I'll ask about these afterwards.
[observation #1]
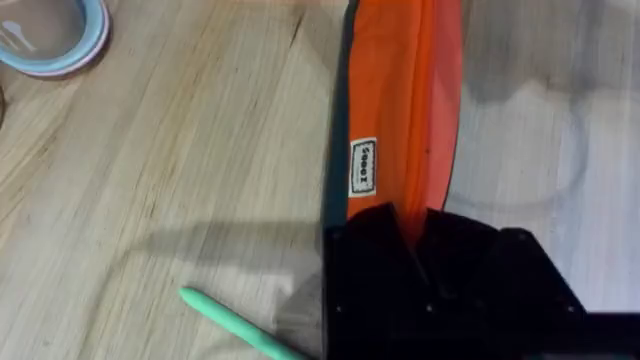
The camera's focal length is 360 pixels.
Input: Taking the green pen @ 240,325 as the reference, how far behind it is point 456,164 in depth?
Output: 4.5 cm
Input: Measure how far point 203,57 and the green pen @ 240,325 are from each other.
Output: 19.7 cm
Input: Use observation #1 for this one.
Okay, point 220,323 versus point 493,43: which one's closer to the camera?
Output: point 220,323
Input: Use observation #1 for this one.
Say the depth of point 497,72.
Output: 29.9 cm
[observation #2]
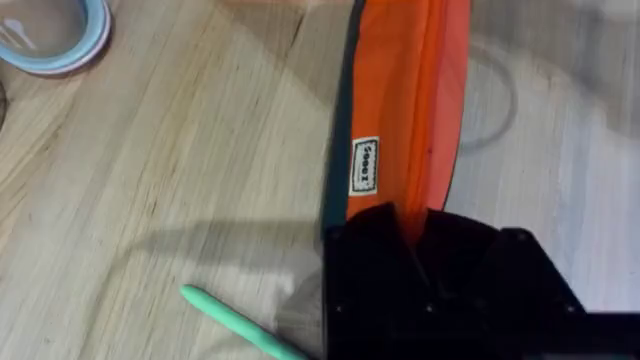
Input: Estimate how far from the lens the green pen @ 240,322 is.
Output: 23.3 cm
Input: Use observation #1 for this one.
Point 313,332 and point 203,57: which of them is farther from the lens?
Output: point 203,57
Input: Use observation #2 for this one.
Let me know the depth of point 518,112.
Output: 29.1 cm
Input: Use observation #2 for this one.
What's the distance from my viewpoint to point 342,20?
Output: 29.6 cm
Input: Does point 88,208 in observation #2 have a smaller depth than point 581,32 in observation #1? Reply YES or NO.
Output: YES
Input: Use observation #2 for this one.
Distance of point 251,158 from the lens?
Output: 26.4 cm
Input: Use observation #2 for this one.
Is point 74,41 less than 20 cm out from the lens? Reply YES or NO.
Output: NO
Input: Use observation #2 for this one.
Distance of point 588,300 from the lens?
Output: 26.3 cm
